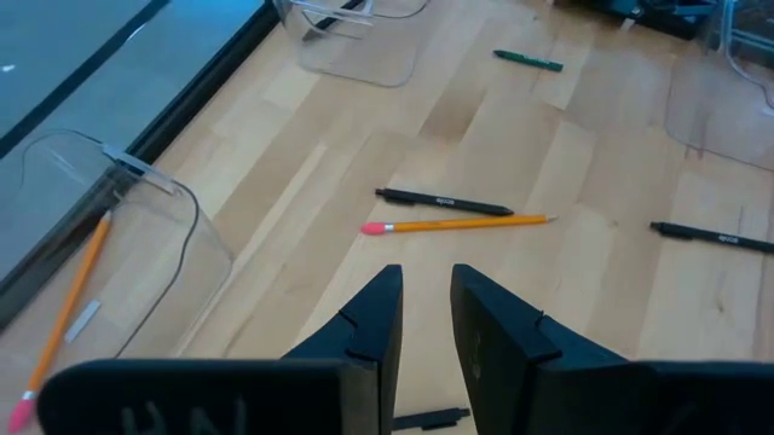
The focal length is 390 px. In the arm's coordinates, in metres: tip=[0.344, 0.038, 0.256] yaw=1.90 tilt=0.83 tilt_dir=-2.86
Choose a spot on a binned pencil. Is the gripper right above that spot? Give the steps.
Binned pencil: at (69, 303)
Going straight down, the gripper lands at: (387, 379)
Offset right in the image: about -0.297 m
Offset up in the image: about 0.065 m
Image right, in the arm's axes = (cos(yaw), sin(yaw)) = (cos(1.90), sin(1.90)) = (-0.323, 0.946)
Image up, in the arm's axes = (-sin(yaw), cos(yaw)) = (-0.946, -0.323)
Move = offset right * image right + offset up * image up = -0.297 * (-0.323, 0.946) + 0.065 * (-0.946, -0.323) = (0.034, -0.302) m
Target = tip + move = (0.344, 0.038) + (0.034, -0.302) = (0.378, -0.264) m
Distance to move = sqrt(0.034^2 + (-0.302)^2) = 0.304 m
Lined up (within 0.02 m)? 0.304 >= 0.02, so no
